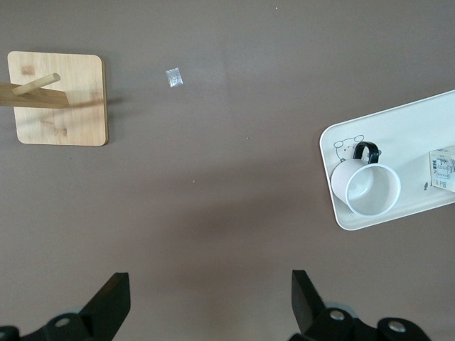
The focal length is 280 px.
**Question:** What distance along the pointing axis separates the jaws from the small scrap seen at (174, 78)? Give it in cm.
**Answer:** Approx. 34.8 centimetres.

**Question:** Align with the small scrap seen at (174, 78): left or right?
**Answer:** Left.

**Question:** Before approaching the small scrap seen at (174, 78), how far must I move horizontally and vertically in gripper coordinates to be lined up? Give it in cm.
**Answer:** 8.9 centimetres to the left, 20.3 centimetres up.

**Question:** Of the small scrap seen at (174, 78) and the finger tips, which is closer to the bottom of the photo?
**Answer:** The finger tips.

